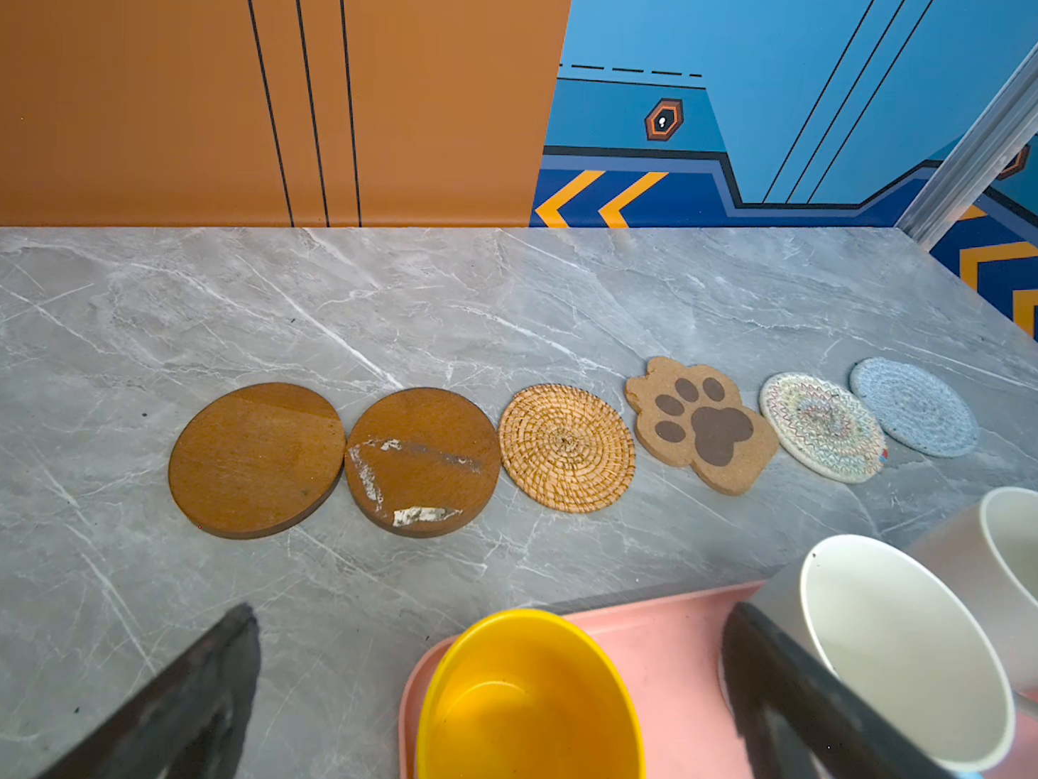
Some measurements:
which farther the tan woven disc at (569,452) or the white cup at (867,609): the tan woven disc
the tan woven disc at (569,452) measured width: 105 millimeters
true distance the tan woven disc at (569,452) to the woven coaster at (829,432): 233 millimeters
